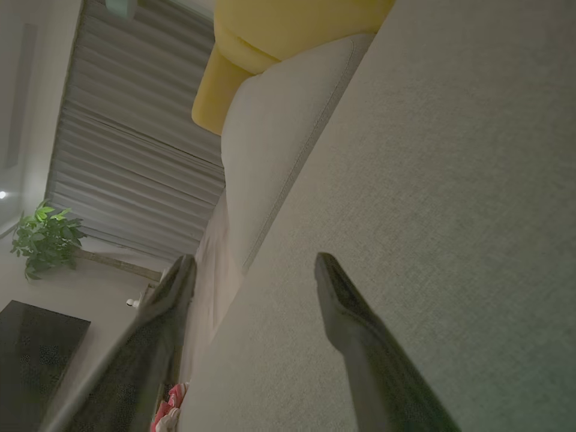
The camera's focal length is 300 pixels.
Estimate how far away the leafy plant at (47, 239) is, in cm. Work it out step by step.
True span: about 75.5 cm
Endpoints: (34, 279), (57, 212)
Span in the image = sqrt((57 - 34)^2 + (279 - 212)^2) = 71 px
Depth = focal length * true span / span in the image = 300 * 75.5 / 71 = 319.0 cm
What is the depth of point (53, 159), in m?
3.590
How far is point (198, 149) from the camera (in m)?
3.667
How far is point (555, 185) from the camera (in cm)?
11.8
